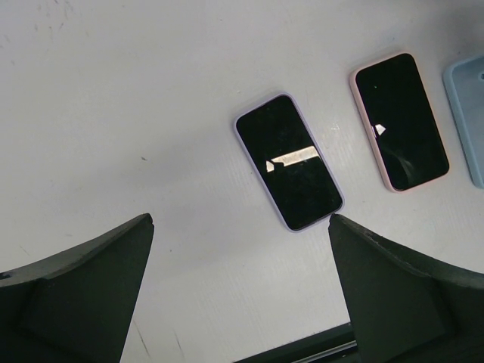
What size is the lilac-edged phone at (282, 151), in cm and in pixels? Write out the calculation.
True size ~ 14.4 cm
Edges: (259, 107), (319, 220)
Size in pixels = sqrt((319 - 259)**2 + (220 - 107)**2) = 128 px
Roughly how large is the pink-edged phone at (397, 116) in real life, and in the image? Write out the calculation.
True size ~ 14.5 cm
Edges: (378, 61), (421, 183)
Size in pixels = sqrt((421 - 378)**2 + (183 - 61)**2) = 129 px
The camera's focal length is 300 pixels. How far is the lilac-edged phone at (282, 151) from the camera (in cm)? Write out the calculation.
Depth = focal length * true size / size in pixels = 300 * 14.4 / 128 = 33.8 cm
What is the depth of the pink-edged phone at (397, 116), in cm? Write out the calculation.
Depth = focal length * true size / size in pixels = 300 * 14.5 / 129 = 33.7 cm
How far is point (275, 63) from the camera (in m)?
0.334
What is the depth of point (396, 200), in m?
0.346
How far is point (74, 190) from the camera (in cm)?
34.9
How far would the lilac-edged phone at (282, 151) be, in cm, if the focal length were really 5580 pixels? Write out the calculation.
Depth = focal length * true size / size in pixels = 5580 * 14.4 / 128 = 627.8 cm
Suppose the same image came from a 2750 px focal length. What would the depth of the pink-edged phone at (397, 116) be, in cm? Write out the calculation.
Depth = focal length * true size / size in pixels = 2750 * 14.5 / 129 = 309.1 cm
